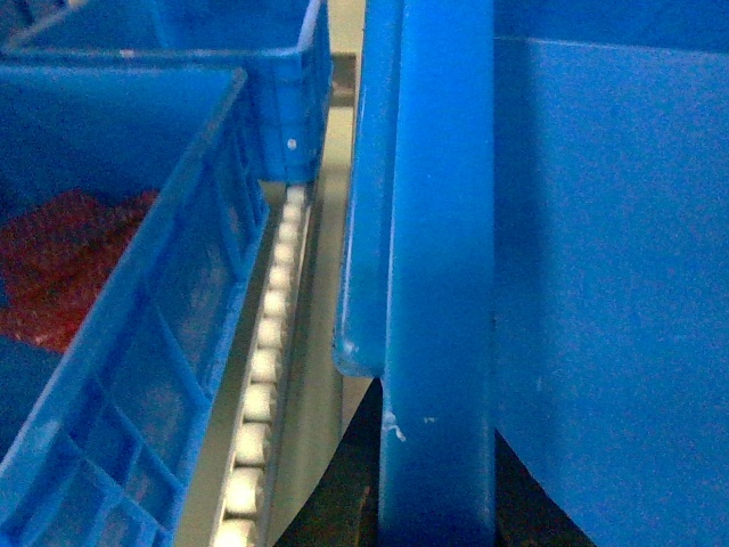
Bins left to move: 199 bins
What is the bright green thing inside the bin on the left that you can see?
It's dark red, not green
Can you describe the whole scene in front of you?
Several blue plastic bins sit close together, with a row of pale rollers visible in the gap between them. The bin on the left has something dark red in it, while the large one on the right shows only plain blue surfaces. Dark gripper tips are visible at the bottom, on either side of a blue rim.
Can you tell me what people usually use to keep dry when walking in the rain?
An umbrella or raincoat
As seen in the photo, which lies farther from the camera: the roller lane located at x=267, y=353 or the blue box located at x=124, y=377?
roller lane
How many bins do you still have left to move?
I have 199 bins left to move.
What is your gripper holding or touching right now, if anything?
The rim of a blue bin
